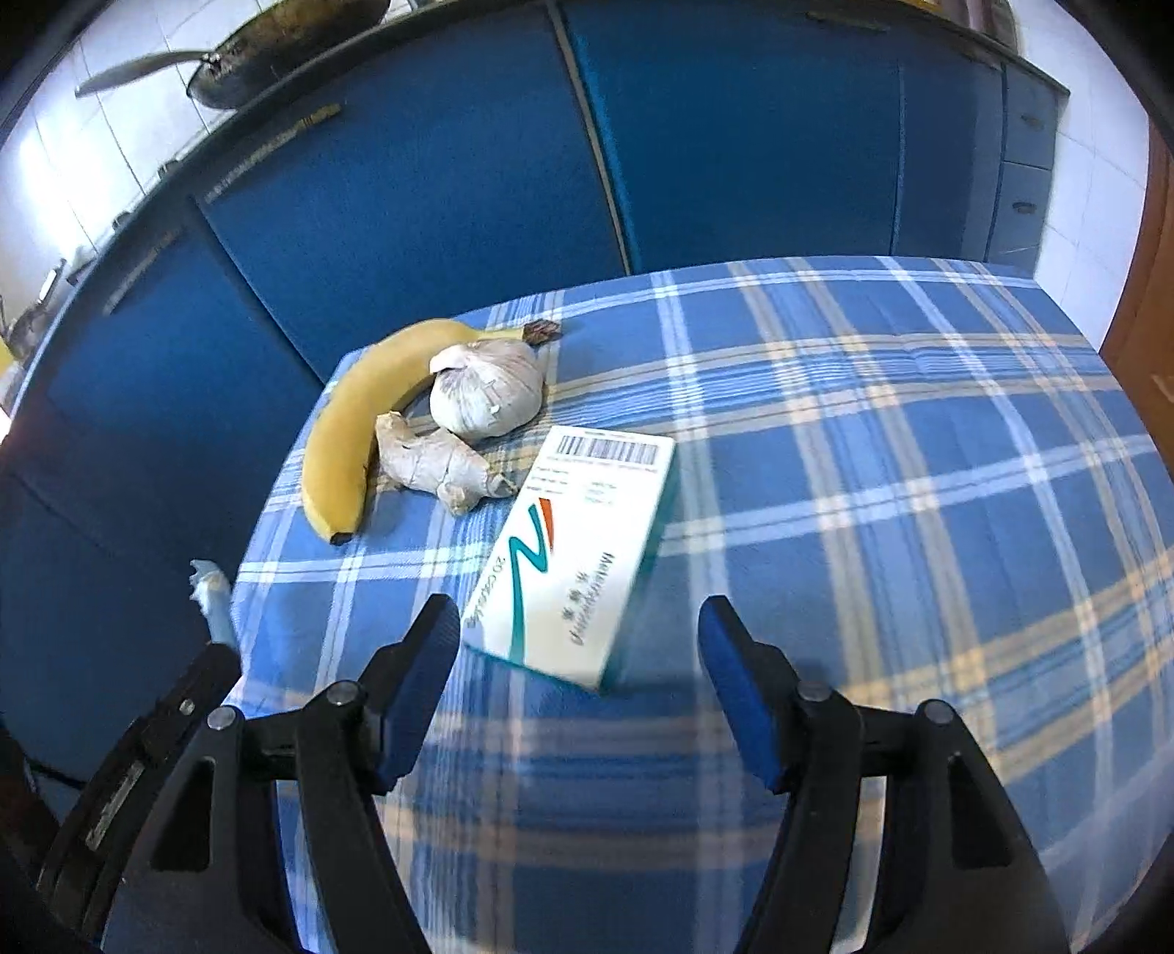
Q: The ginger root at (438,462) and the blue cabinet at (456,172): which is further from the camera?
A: blue cabinet
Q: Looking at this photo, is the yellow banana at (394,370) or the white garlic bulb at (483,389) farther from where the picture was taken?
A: yellow banana
